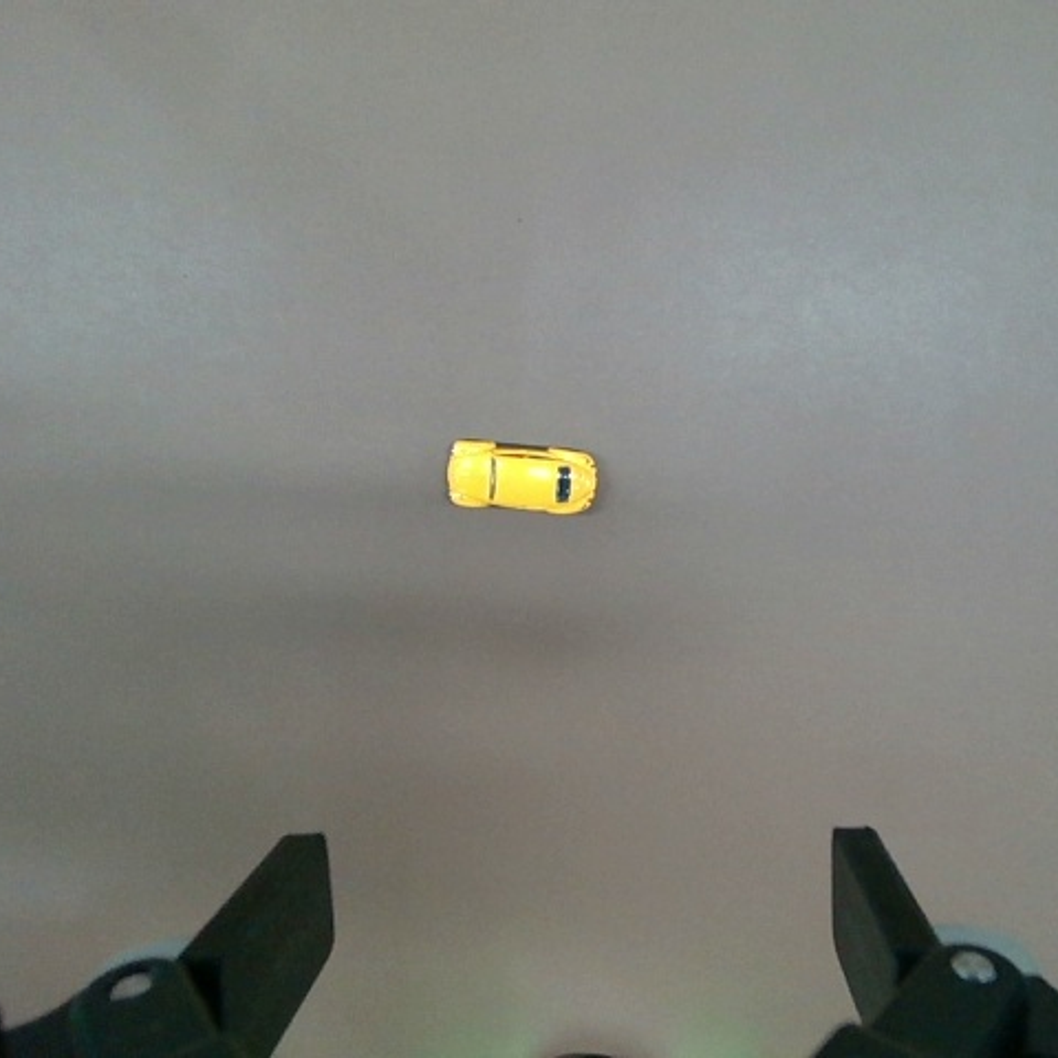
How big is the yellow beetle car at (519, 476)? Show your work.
Actual span ≈ 10.3 cm
Edge pixels: (447, 470), (597, 484)
Span in the image = √((597 − 447)² + (484 − 470)²) = 151 px
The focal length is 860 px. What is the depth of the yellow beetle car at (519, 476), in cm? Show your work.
Distance = focal length × actual span ÷ span in the image = 860 × 10.3 ÷ 151 = 58.7 cm
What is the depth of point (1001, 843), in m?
0.652
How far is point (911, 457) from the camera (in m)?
0.602
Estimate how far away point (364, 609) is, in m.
0.649
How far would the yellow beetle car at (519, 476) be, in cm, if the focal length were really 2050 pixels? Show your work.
Distance = focal length × actual span ÷ span in the image = 2050 × 10.3 ÷ 151 = 139.8 cm
